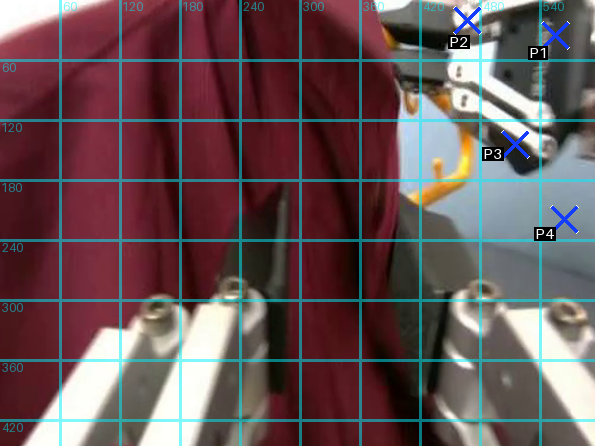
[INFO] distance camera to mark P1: 19.9 centimeters.
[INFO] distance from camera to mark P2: 22.7 centimeters.
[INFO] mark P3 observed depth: 20.5 centimeters.
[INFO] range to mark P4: 54.5 centimeters.
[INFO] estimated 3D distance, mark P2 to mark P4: 43.3 centimeters.
